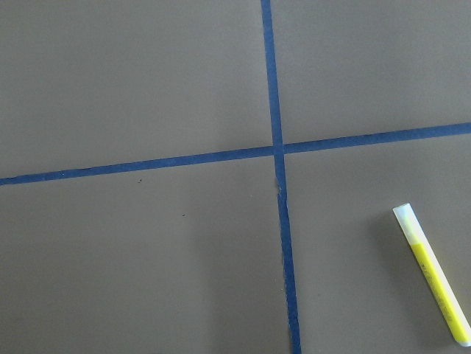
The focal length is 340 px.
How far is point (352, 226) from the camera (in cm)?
33.3
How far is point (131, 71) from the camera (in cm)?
39.9
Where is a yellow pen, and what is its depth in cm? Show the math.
Pixel: (453, 315)
Edge pixels: (426, 279), (442, 271)
Size in the image = √((442 - 426)² + (279 - 271)²) = 18 px
Physical size ≈ 1.6 cm
Depth = focal length × physical size / size in the image = 340 × 1.6 / 18 = 30.2 cm
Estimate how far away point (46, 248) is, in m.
0.411
